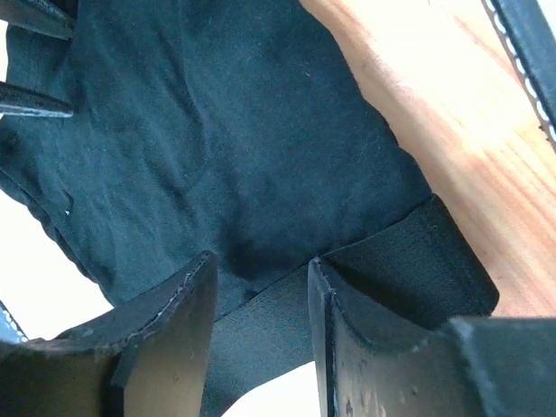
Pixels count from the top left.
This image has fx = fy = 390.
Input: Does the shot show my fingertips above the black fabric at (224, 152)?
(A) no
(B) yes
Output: A
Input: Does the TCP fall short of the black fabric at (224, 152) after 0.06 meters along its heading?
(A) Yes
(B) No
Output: B
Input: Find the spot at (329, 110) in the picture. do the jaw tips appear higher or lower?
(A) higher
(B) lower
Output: B
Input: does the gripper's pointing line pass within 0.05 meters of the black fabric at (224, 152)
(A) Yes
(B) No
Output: A
